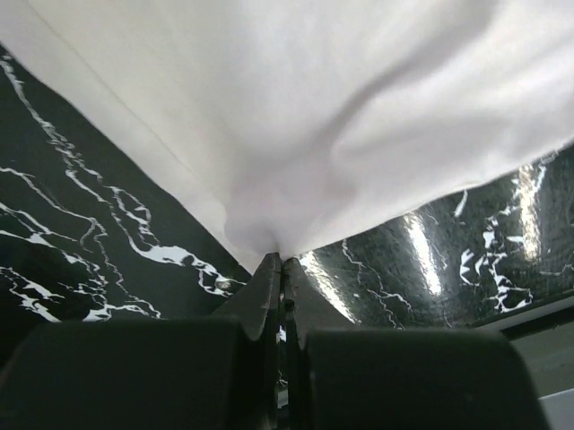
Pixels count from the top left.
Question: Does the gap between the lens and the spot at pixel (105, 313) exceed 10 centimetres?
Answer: yes

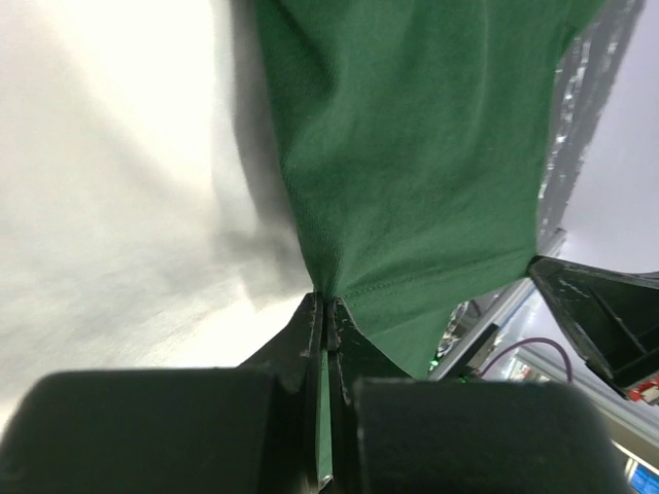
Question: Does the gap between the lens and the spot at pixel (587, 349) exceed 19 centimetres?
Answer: yes

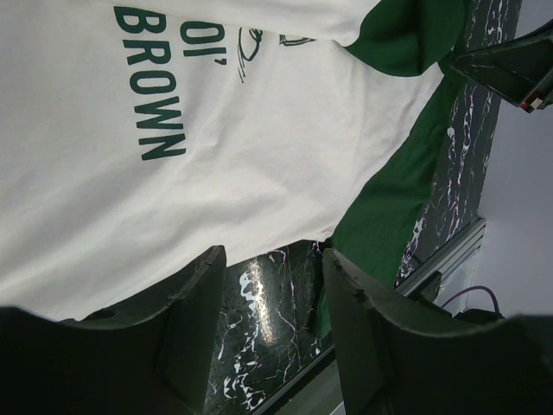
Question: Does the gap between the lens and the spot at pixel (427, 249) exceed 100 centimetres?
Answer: no

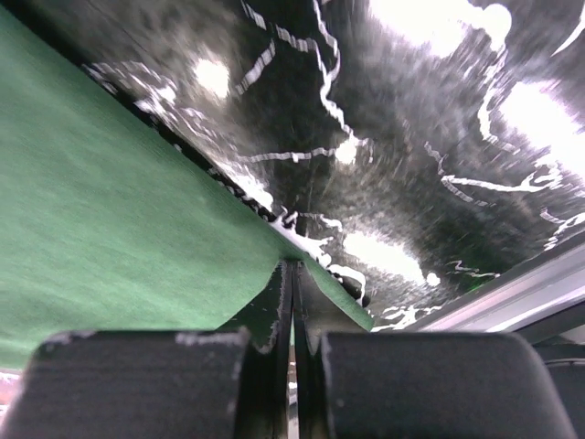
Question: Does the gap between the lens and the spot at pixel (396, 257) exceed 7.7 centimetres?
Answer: yes

